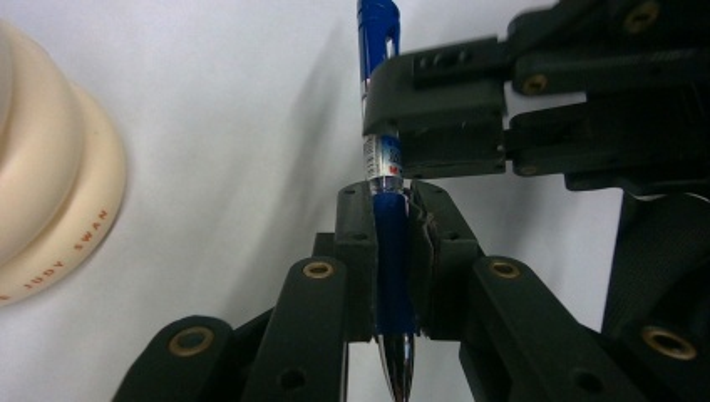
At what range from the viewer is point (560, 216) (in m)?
0.189

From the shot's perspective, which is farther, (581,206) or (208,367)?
(581,206)

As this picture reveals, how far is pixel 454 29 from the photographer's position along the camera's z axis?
0.214m

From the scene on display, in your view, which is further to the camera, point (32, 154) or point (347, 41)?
point (347, 41)

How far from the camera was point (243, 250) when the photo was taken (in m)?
0.165

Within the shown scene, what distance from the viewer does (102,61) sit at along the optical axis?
183 millimetres

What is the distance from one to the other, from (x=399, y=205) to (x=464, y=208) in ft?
0.337

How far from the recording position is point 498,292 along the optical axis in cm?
6.3

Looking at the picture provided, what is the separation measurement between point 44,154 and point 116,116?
72mm

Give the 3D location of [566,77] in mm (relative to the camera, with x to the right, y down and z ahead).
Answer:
(51, -30, 88)

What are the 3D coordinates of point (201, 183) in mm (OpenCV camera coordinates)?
(-72, -9, 172)

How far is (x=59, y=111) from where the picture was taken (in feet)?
0.390

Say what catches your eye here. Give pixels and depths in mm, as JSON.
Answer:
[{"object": "blue pen", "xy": [389, 252], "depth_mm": 88}]

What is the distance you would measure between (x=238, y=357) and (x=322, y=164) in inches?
5.01

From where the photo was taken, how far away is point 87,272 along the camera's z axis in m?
0.155

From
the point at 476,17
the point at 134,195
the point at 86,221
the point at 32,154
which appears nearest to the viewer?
the point at 32,154

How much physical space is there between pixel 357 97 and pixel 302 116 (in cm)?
3.1

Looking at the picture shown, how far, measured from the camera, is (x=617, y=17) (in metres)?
0.076
